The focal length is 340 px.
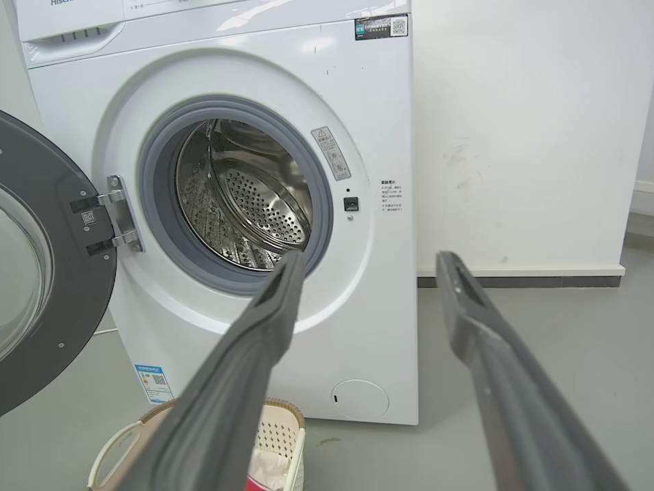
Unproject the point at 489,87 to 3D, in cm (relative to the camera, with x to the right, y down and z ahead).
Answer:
(45.3, -44.3, 89.4)

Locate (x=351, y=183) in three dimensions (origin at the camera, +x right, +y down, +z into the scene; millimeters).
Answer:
(37, -93, 510)

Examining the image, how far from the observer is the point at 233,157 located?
95.2cm

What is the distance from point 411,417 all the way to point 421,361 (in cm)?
21.9

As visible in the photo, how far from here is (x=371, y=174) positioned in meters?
0.478

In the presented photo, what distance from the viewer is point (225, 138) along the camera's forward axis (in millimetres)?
940

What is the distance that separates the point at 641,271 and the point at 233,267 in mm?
1343

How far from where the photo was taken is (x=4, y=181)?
491 mm

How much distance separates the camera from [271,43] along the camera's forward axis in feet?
1.476

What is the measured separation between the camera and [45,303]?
1.796 feet

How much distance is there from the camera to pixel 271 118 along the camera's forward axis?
0.501m

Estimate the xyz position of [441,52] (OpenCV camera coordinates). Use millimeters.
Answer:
(312, -532, 892)

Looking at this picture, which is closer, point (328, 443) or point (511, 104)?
point (328, 443)

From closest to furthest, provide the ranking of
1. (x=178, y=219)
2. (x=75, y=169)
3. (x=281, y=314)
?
(x=281, y=314) → (x=75, y=169) → (x=178, y=219)

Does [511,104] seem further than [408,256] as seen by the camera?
Yes

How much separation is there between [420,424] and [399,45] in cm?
69.0

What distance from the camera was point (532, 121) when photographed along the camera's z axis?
89.6 centimetres

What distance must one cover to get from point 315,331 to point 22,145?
51.3cm

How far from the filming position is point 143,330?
71.8cm

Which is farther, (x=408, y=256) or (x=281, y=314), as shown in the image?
(x=408, y=256)

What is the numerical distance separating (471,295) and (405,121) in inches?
15.62

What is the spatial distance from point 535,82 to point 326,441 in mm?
1036

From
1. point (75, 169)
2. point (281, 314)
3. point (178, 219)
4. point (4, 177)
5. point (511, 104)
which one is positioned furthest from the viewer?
point (511, 104)
